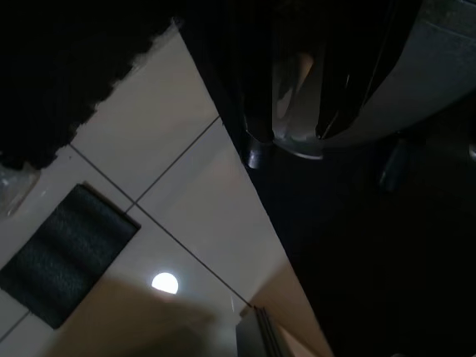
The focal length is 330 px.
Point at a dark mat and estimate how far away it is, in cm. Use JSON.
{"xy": [66, 253], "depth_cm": 58.9}
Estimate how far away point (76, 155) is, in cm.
59.5
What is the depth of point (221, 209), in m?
0.64
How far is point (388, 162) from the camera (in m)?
0.66
